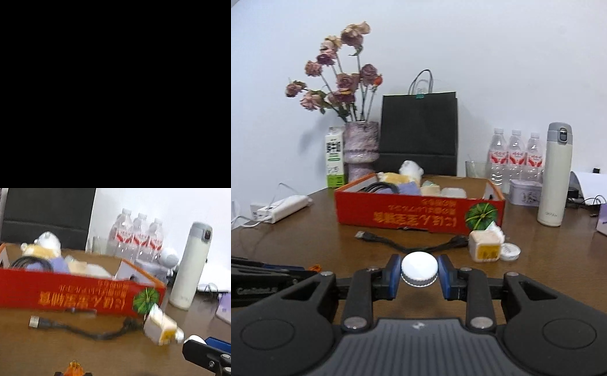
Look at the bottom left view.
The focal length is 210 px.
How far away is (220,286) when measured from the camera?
84.1 centimetres

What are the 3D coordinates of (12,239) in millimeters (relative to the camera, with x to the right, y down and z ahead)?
(-288, -133, 566)

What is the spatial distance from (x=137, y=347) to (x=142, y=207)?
0.60 m

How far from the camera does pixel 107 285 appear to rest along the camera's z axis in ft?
1.20

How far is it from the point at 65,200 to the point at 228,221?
0.77m

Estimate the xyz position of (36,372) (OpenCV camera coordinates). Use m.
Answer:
(-0.084, 0.097, 0.205)

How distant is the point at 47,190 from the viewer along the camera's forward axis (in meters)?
0.56

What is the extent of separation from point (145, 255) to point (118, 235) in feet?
0.42

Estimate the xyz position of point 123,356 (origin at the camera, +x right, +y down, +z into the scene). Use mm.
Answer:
(12, 100, 280)

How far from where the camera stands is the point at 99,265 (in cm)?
59.0

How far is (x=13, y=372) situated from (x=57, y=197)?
20.37 inches

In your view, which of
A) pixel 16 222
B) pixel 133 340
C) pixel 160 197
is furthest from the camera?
pixel 160 197

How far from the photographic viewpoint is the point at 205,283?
2.673 ft

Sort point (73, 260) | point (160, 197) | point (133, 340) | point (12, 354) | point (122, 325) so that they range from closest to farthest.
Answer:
point (12, 354) < point (133, 340) < point (122, 325) < point (73, 260) < point (160, 197)

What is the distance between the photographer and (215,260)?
3.163ft

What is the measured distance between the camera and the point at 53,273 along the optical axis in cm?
32.4

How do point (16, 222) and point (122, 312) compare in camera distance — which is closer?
point (122, 312)

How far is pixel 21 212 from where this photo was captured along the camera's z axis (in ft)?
1.82

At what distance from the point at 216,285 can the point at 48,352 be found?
0.78m

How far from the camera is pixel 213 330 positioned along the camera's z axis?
476mm

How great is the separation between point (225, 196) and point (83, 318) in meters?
0.92

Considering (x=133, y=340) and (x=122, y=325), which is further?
(x=122, y=325)
